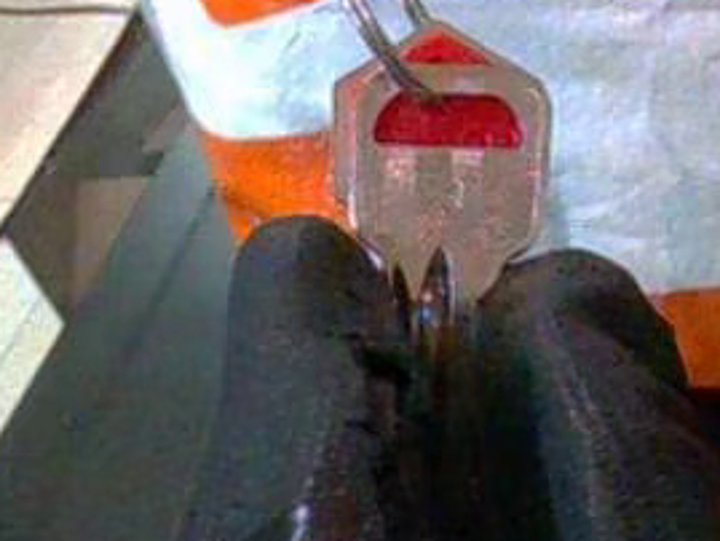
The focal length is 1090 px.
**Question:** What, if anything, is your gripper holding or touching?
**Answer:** You're holding a silver-coloured metal key, attached to a ring, between two dark fingers.

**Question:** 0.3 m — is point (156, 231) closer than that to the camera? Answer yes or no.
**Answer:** No

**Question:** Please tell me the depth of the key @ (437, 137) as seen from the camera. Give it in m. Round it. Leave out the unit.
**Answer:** 0.10

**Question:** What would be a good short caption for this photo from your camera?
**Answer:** Key between dark gripper fingers

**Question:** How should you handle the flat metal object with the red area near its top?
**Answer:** Grip its flat faces firmly so it doesn't twist

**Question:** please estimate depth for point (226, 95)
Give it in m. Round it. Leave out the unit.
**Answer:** 0.27

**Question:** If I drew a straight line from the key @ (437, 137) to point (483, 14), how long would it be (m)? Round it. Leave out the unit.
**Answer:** 0.12

